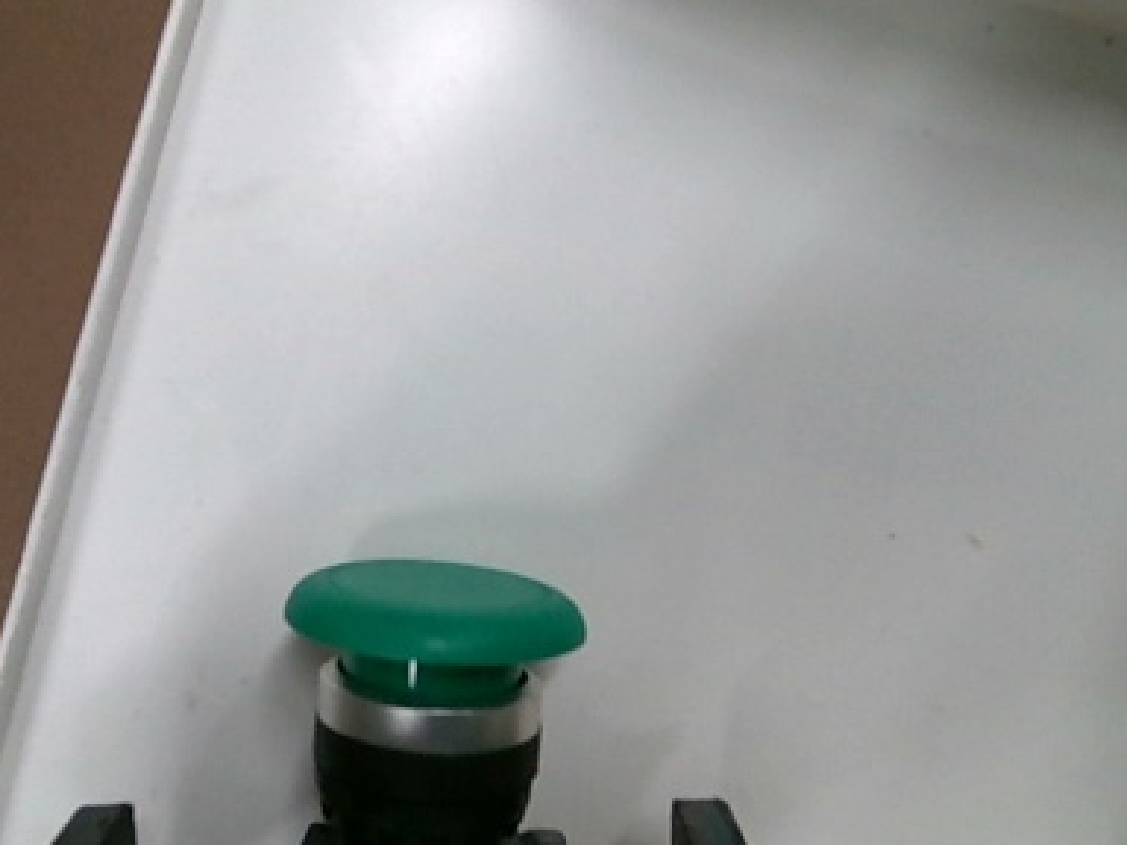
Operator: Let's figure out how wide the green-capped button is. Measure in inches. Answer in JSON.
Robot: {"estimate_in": 1.3}
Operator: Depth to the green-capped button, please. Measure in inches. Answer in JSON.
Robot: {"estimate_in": 5.2}
